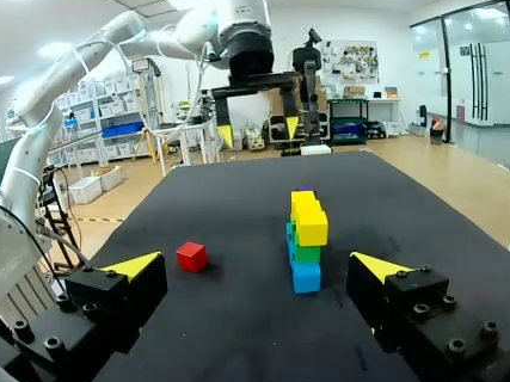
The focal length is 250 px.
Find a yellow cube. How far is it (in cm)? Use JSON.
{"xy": [312, 227], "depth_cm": 26.1}
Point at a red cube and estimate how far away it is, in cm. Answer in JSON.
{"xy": [192, 254], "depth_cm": 31.8}
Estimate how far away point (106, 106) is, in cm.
402.6
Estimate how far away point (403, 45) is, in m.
4.134
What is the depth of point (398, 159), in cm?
304.9
